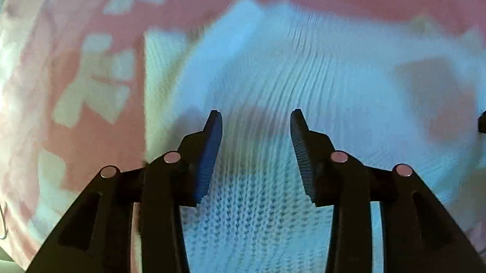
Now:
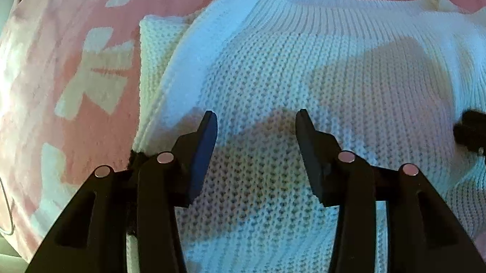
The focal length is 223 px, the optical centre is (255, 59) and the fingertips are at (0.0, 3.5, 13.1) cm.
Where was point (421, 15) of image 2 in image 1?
[408, 35]
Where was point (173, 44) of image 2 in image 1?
[178, 57]
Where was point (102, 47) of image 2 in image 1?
[101, 54]
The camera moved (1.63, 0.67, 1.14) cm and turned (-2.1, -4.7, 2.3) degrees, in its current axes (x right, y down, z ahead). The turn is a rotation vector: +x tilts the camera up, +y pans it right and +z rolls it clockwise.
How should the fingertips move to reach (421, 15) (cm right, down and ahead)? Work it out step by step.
Match in image 1: (408, 35)
Lens distortion: too large to triangulate
Estimated depth ≈ 17.2 cm
Right of the camera ≈ 16.4 cm
Down from the camera ≈ -4.4 cm
Offset = (right, down, depth) - fingertips = (16.4, -4.4, 17.2) - (0.0, 3.5, 13.1) = (16.4, -7.9, 4.1) cm
Is that point where the fingertips would close? no
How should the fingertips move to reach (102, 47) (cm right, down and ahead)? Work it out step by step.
Match in image 1: (101, 54)
Lens distortion: too large to triangulate
Estimated depth ≈ 19.6 cm
Right of the camera ≈ -16.3 cm
Down from the camera ≈ -1.3 cm
Offset = (right, down, depth) - fingertips = (-16.3, -1.3, 19.6) - (0.0, 3.5, 13.1) = (-16.3, -4.8, 6.5) cm
Is that point where the fingertips would close? no
